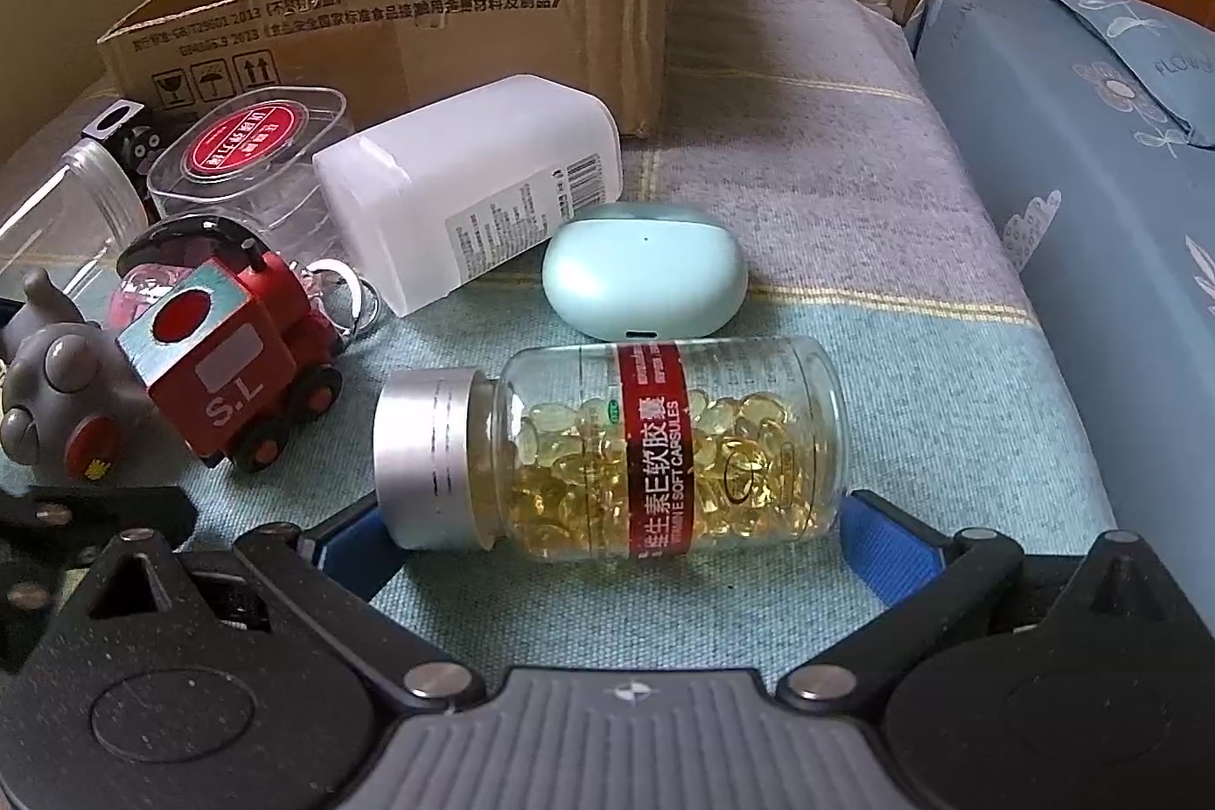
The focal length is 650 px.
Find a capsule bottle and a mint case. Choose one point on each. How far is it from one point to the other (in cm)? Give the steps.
Capsule bottle: pixel (620, 450), depth ≈ 12.1 cm
Mint case: pixel (646, 267), depth ≈ 17.9 cm
Offset across the image ≈ 4.1 cm
Depth offset = 17.9 - 12.1 = 5.8 cm
Distance = √(offset across the image² + depth offset²) = √(4.1² + 5.8²) = 7.1 cm
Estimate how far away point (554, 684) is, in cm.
5.7
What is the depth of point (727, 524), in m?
0.120
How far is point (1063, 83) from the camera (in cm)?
61.1
